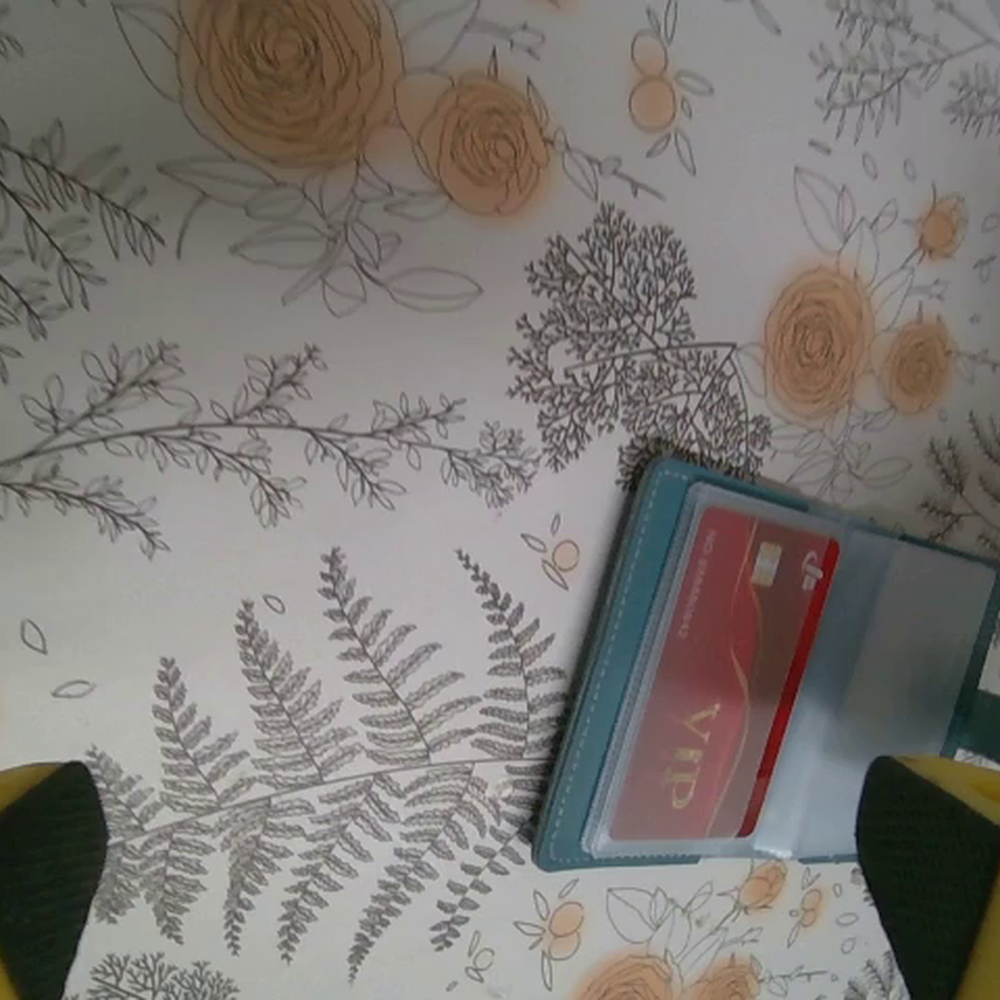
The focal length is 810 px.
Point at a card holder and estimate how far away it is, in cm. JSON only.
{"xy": [603, 698], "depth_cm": 19.2}
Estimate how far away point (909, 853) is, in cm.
8.4
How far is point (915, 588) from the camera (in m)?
0.234
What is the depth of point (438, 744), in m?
0.184
